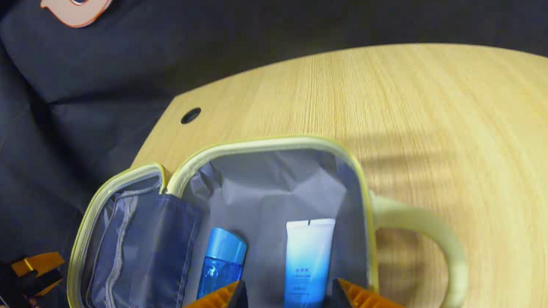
[INFO] the blue bottle at <220, 269> depth estimate: 199 millimeters
[INFO] more distant: the white-to-blue tube at <306, 272> or pixel <160, 32>: Pixel <160, 32>
[INFO] estimated depth of pixel <217, 64>: 492 millimeters
[INFO] pixel <183, 303> depth from viewpoint: 195 millimeters
[INFO] sensor-to-pale yellow suitcase at <260, 146> distance: 232 millimeters
[INFO] Euclidean the wooden table at <475, 154>–the white-to-blue tube at <306, 272>: 244 millimeters
[INFO] the wooden table at <475, 154> depth value: 208 millimeters
[INFO] estimated depth of pixel <242, 226>: 256 millimeters
